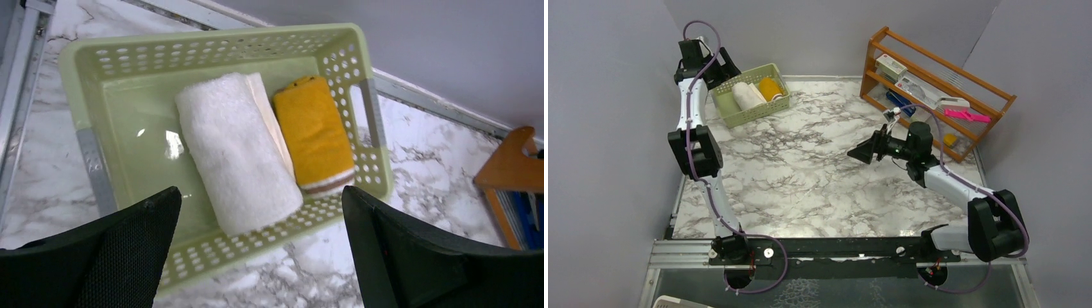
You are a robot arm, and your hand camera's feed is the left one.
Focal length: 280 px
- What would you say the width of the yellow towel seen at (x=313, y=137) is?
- 7.1 centimetres.
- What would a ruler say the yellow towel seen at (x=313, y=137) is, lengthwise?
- 13.0 centimetres.
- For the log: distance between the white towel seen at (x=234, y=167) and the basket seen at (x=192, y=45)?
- 12.0 centimetres.
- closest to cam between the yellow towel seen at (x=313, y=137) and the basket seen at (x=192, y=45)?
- The basket.
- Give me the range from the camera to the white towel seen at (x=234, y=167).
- 27.3 centimetres.
